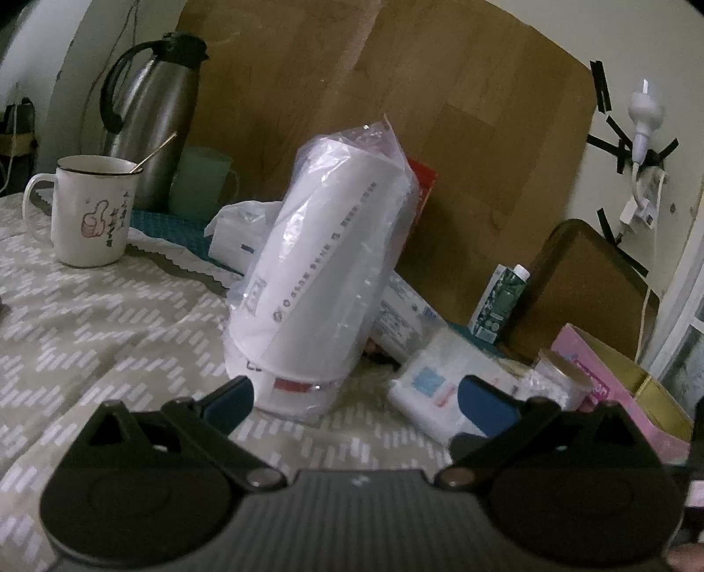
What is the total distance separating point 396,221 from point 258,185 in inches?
15.91

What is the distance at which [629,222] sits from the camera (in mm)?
449

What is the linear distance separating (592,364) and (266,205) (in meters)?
0.48

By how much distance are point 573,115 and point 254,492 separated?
648 mm

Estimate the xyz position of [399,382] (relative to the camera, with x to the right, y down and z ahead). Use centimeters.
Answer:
(2.6, 5.4, 20.9)

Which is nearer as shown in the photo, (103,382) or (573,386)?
(103,382)

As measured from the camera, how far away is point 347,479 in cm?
5.7

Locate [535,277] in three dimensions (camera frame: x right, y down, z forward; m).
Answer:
(0.312, -0.041, 0.523)

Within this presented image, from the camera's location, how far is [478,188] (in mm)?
480

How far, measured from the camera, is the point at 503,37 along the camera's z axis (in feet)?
1.23

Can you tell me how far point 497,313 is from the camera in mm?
483

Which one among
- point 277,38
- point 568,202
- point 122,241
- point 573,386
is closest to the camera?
point 122,241

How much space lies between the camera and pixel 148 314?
0.20 m

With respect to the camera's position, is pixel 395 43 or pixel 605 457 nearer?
pixel 605 457

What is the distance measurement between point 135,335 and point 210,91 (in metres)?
0.46

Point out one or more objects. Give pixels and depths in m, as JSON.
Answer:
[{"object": "green cup", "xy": [198, 184], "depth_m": 0.423}, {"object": "steel flask", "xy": [149, 123], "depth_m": 0.331}, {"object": "pink box", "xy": [615, 387], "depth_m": 0.306}, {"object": "mug", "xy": [88, 210], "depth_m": 0.189}]

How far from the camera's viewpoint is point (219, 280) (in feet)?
0.97

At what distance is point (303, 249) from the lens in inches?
6.24
